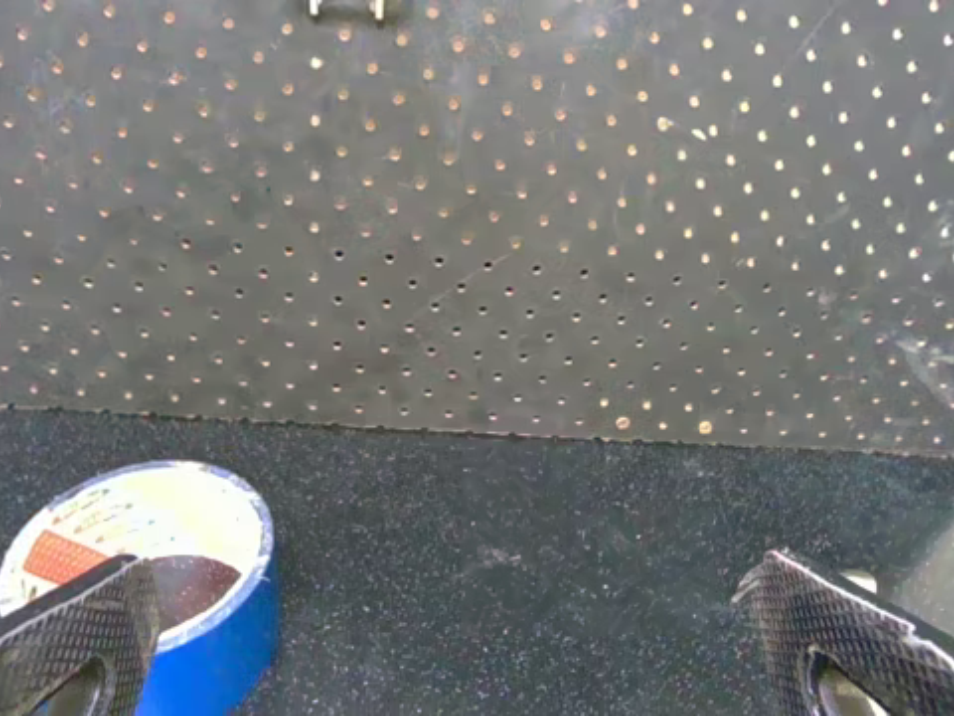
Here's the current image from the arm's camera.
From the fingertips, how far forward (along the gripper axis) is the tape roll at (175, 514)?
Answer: Approx. 12.7 centimetres.
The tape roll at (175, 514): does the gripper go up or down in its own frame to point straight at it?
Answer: Move down.
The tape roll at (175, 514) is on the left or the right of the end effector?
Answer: Left, as far as I can tell.
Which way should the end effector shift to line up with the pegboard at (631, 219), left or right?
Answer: Right, judging by the image.
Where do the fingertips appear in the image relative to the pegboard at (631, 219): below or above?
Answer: In the image, the fingertips are below the pegboard at (631, 219).
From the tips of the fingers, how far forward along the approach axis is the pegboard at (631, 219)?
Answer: I'd say 24.2 centimetres.
